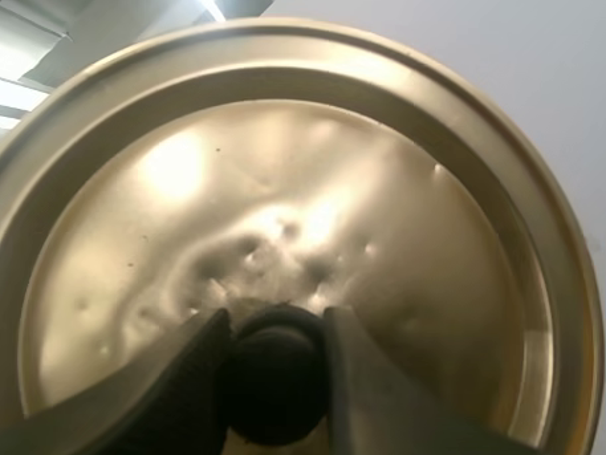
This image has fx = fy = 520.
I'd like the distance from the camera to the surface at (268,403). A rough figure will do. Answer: 11 centimeters
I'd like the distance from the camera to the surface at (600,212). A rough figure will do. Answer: 40 centimeters
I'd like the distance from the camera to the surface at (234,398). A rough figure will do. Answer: 11 centimeters
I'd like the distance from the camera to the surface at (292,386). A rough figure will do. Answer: 11 centimeters
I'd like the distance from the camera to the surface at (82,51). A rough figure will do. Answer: 194 centimeters
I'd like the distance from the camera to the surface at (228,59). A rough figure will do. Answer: 15 centimeters
